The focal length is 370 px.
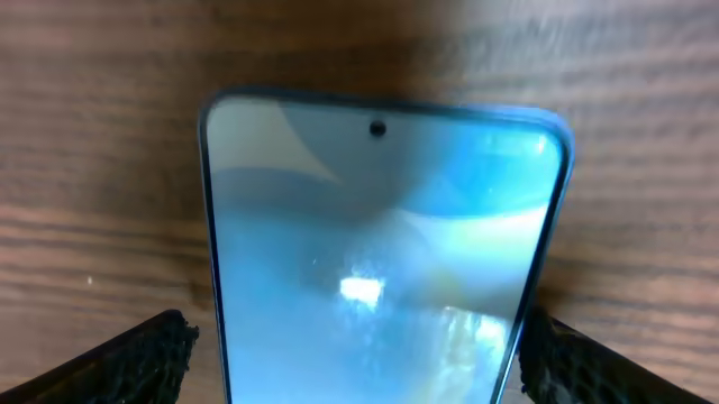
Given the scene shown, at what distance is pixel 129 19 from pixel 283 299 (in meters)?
0.073

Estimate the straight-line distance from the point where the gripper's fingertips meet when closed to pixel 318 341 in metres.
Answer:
0.011

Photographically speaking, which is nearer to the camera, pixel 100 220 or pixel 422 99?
pixel 422 99

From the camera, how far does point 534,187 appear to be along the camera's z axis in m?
0.076

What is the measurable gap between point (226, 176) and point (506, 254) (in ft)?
0.216

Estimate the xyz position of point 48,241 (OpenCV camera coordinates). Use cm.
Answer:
(-9.1, 1.1, 10.5)

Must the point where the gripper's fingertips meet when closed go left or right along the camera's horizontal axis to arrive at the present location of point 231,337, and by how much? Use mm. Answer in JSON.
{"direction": "left", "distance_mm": 35}

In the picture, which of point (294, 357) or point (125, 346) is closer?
point (125, 346)

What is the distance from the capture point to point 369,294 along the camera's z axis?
90 millimetres

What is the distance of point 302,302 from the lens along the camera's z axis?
3.68 inches

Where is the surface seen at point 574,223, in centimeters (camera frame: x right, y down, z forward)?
(5.0, 0.5, 8.5)

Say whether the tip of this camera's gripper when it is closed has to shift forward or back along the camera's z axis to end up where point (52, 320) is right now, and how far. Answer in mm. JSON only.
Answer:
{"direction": "forward", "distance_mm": 23}

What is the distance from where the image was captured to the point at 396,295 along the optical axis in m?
0.089

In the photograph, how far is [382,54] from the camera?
76mm

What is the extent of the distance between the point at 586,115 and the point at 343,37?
0.053 meters

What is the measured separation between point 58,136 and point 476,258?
108 mm

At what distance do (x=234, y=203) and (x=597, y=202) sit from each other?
8.3cm

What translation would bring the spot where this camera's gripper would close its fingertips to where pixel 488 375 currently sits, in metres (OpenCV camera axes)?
(0.035, 0.013, 0.002)

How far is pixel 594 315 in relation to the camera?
94mm

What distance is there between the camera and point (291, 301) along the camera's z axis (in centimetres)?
9.4

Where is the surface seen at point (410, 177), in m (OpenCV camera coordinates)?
(0.011, -0.005, 0.077)

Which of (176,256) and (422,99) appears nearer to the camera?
(422,99)

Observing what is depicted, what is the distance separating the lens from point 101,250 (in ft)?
0.343

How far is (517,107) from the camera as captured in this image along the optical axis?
0.251 ft

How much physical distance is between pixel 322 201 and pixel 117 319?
8.4 centimetres
